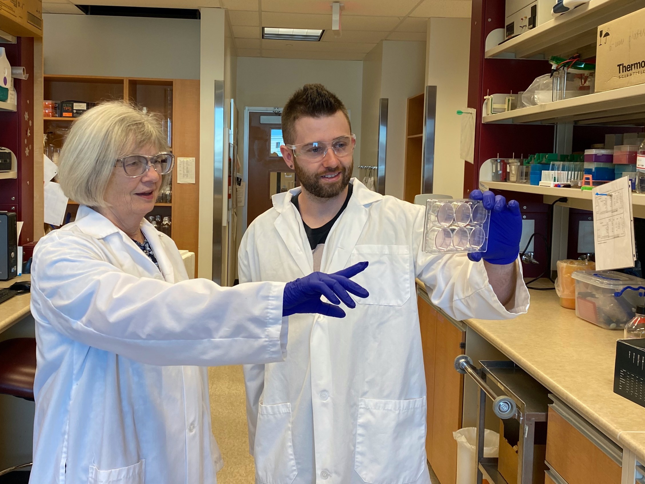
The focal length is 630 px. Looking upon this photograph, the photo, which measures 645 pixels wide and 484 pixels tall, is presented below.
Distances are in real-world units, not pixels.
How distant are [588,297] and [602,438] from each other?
963 mm

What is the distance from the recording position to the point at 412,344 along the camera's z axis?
164 centimetres

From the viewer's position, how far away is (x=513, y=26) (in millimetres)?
2889

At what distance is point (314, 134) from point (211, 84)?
144 inches

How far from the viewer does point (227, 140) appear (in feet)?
17.4

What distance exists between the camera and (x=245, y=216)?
7.60m

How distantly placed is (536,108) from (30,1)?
2516 mm

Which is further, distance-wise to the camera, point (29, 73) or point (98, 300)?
point (29, 73)

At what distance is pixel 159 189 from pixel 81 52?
4263mm

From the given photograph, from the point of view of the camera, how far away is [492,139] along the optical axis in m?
3.14

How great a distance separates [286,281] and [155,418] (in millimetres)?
515

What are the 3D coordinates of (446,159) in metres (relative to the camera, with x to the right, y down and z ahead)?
(1.02, -0.68, 5.21)

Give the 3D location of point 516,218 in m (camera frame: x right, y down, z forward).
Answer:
(0.42, -0.05, 1.37)

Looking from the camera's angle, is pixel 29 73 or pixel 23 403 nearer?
pixel 23 403

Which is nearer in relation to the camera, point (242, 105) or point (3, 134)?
point (3, 134)

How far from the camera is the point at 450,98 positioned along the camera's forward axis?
5.14 m

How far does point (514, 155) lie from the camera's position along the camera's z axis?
3156 millimetres

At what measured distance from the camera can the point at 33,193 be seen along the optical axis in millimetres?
3412

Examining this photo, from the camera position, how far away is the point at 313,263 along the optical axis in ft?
5.71

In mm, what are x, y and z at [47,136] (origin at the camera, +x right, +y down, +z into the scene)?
(-2373, -914, 5319)

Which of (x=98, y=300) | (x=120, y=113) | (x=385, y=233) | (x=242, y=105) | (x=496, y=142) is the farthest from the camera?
(x=242, y=105)

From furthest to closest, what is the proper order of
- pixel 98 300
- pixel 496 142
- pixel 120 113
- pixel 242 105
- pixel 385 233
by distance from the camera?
pixel 242 105 → pixel 496 142 → pixel 385 233 → pixel 120 113 → pixel 98 300

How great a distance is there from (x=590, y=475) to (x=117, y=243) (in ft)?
4.06
